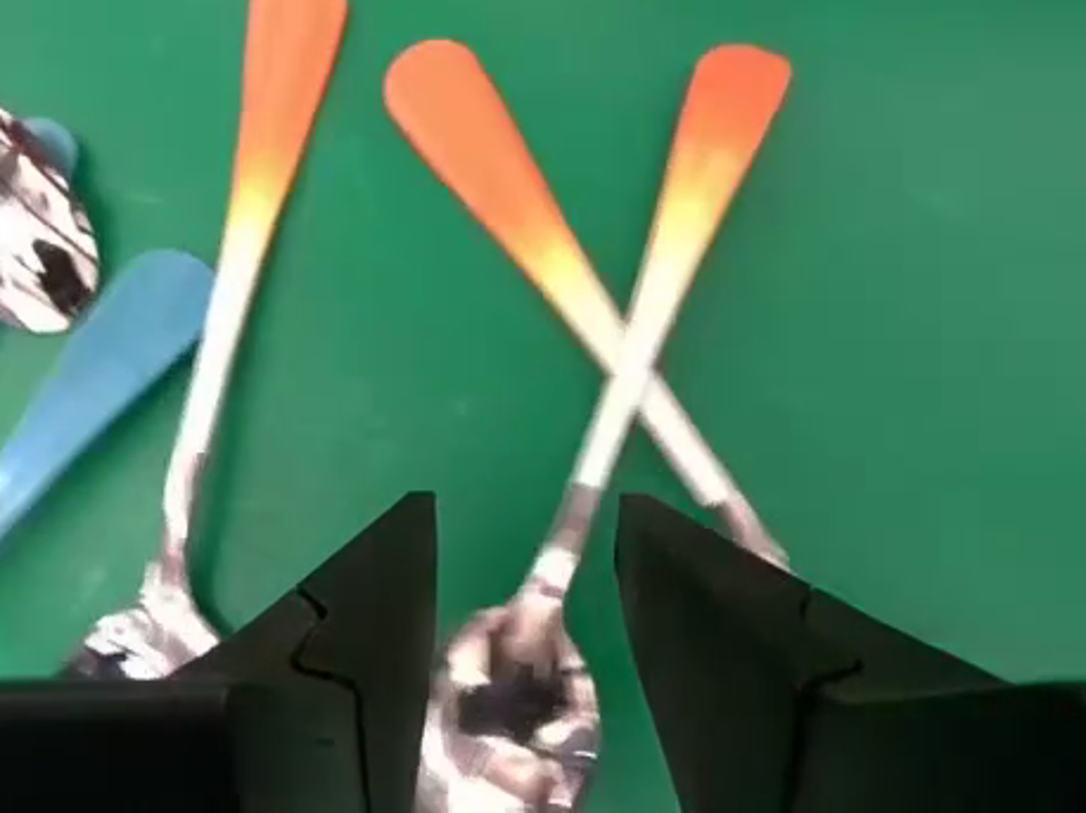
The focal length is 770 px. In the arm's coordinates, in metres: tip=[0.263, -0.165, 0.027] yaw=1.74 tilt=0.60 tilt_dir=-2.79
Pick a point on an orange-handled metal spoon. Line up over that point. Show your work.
Orange-handled metal spoon: pixel (615, 437)
Where the gripper would land: (533, 538)
Error right in the picture ~ 0.015 m
Error up in the picture ~ 0.018 m
Picture right, in the arm's axes = (cos(yaw), sin(yaw)) = (cos(1.74), sin(1.74)) = (-0.168, 0.986)
Picture up, in the arm's axes = (-sin(yaw), cos(yaw)) = (-0.986, -0.168)
Move = error right * picture right + error up * picture up = 0.015 * (-0.168, 0.986) + 0.018 * (-0.986, -0.168) = (-0.020, 0.012) m
Target = tip + move = (0.263, -0.165) + (-0.020, 0.012) = (0.243, -0.153) m
Distance to move = sqrt((-0.020)**2 + 0.012**2) = 0.023 m
Lined up before the move (within 0.02 m)? 0.023 >= 0.02, so no
